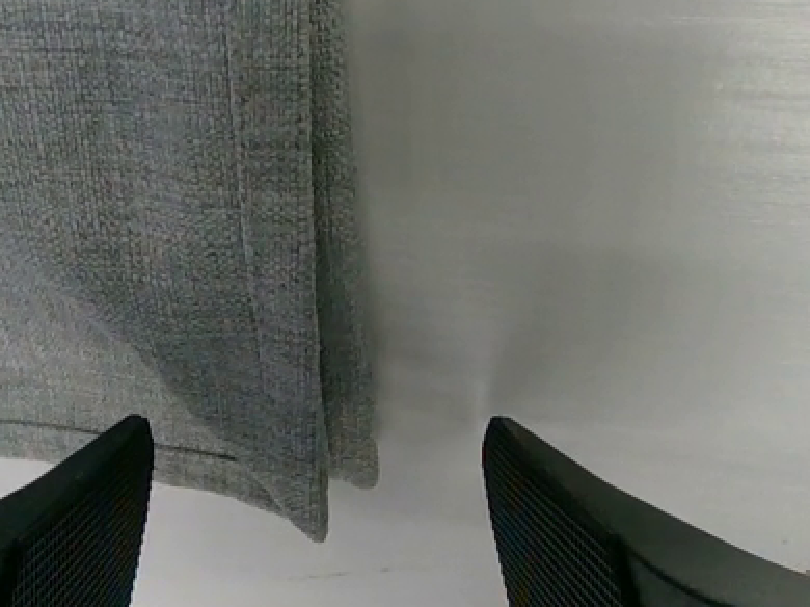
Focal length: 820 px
The forward distance from the fingertips along the gripper's pointing direction to the cloth at (11, 142) is 3.2 cm.
Compared with the fingertips, the cloth at (11, 142) sits off to the side by 5.1 cm left.
